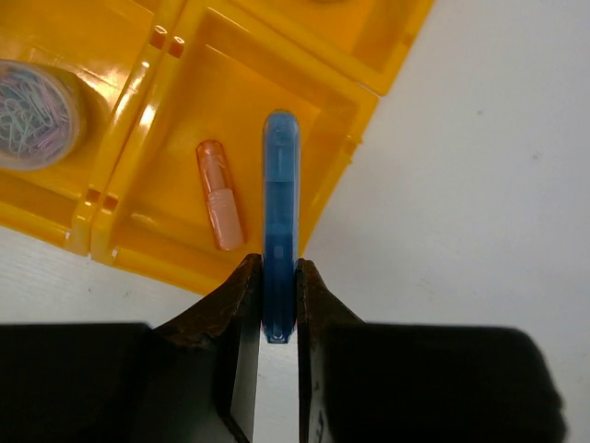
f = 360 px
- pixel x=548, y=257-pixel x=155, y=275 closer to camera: pixel x=155, y=275
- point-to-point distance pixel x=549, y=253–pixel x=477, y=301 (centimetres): 9.7
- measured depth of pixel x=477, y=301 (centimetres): 38.1
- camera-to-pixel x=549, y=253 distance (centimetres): 38.8
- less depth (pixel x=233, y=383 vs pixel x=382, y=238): pixel x=233, y=383
